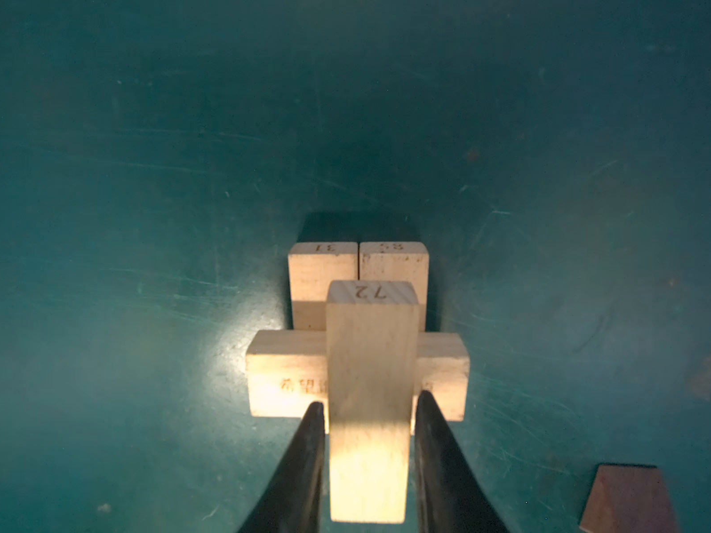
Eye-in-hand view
- how far do the fingers have to go forward to get to the dark reddish-brown wooden cube
Use cm.
- About 1.1 centimeters
- Which way is the dark reddish-brown wooden cube, left or right of the gripper jaws?
- Right
